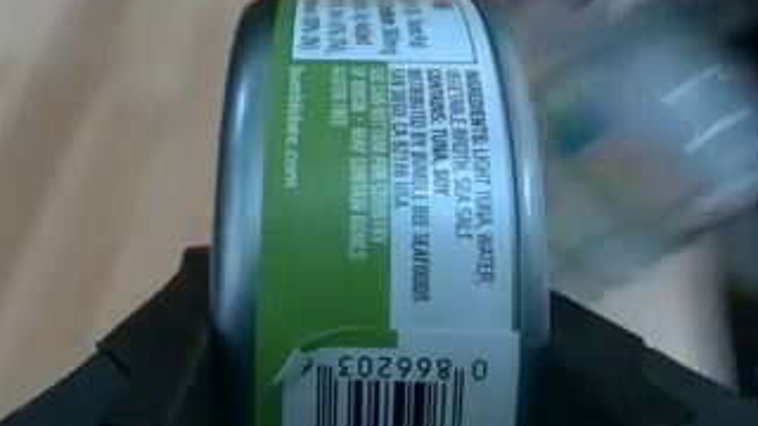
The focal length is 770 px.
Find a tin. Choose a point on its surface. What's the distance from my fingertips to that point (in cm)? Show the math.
Where the fingertips would meet: at (341, 291), depth ≈ 11.0 cm
Tin: at (382, 221), depth ≈ 8.1 cm
Forward = object depth − fingertip depth = 8.1 − 11.0 = -2.9 cm
Right of the fingertips ≈ 0.2 cm
Down from the fingertips ≈ -1.2 cm
Straight-line distance = √(forward² + right² + down²) = √((-2.9)² + 0.2² + (-1.2)²) = 3.1 cm
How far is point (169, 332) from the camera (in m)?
0.078
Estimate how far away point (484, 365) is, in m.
0.077
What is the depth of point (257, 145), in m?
0.087
